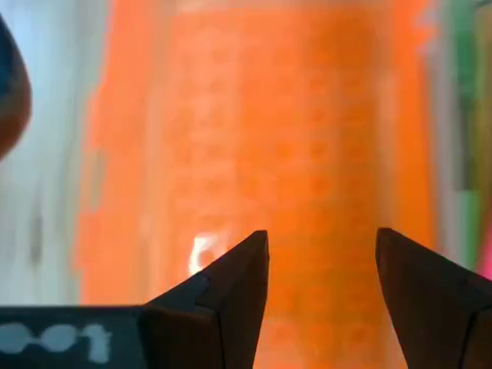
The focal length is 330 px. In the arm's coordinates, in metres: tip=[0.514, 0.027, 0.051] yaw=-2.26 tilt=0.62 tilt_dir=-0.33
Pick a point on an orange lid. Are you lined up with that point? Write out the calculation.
Orange lid: at (303, 205)
Going straight down, the gripper lands at: (340, 250)
Offset right in the image ≈ -0.016 m
Offset up in the image ≈ 0.021 m
Image right, in the arm's axes = (cos(yaw), sin(yaw)) = (cos(-2.26), sin(-2.26)) = (-0.636, -0.772)
Image up, in the arm's axes = (-sin(yaw), cos(yaw)) = (0.772, -0.636)
Move = offset right * image right + offset up * image up = -0.016 * (-0.636, -0.772) + 0.021 * (0.772, -0.636) = (0.026, -0.001) m
Goal = tip + move = (0.514, 0.027) + (0.026, -0.001) = (0.540, 0.026) m
Distance to move = sqrt(0.026^2 + (-0.001)^2) = 0.026 m
Lined up (within 0.02 m)? 0.026 >= 0.02, so no
